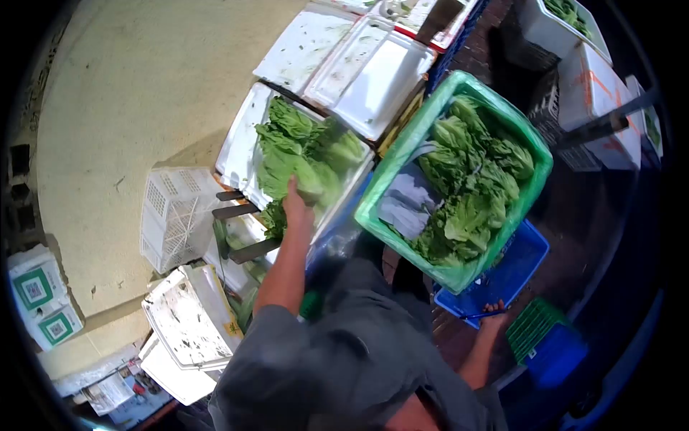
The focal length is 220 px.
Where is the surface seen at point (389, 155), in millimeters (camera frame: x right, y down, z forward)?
(155, -162, 659)

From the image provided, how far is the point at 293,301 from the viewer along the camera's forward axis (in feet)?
1.426

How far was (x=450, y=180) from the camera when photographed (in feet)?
1.974

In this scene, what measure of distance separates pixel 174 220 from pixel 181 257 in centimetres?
26.4

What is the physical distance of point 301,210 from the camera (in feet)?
1.736

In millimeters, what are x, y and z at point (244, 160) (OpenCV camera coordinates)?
(-393, -196, 840)

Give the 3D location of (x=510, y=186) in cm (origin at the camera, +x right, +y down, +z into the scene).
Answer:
(53.8, -6.5, 53.9)

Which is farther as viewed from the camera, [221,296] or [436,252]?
[221,296]

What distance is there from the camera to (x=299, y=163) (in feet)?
1.813

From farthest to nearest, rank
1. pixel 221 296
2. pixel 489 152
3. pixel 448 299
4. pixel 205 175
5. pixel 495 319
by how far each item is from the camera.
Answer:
pixel 448 299 > pixel 205 175 > pixel 221 296 > pixel 489 152 > pixel 495 319

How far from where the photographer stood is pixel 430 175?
0.623 m

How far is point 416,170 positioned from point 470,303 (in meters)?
1.020

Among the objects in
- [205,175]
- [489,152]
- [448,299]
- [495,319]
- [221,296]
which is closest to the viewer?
[495,319]

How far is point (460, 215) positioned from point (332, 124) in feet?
1.667

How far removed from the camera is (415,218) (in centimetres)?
70.4

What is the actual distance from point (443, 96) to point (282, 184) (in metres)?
0.545

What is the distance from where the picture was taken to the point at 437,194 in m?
0.643

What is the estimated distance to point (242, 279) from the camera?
1016 mm

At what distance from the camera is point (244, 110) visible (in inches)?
31.84

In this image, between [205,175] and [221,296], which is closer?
[221,296]

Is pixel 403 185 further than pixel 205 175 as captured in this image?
No

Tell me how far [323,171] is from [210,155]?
0.587 metres

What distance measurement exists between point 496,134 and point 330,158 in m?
0.582
